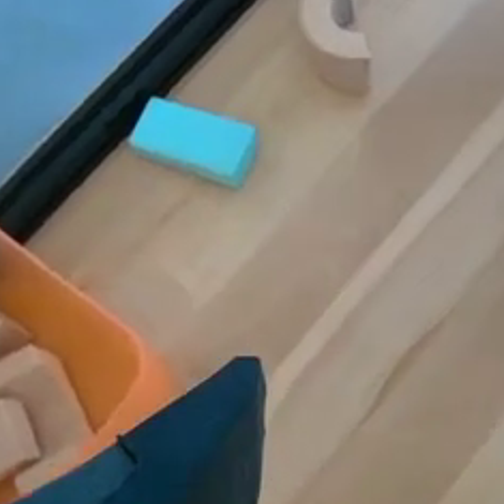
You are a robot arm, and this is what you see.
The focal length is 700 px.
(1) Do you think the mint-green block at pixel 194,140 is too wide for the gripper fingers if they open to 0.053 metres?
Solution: No.
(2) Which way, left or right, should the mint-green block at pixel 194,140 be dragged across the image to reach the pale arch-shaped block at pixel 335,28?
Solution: Right.
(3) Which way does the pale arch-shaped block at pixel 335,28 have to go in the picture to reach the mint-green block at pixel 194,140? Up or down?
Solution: Down.
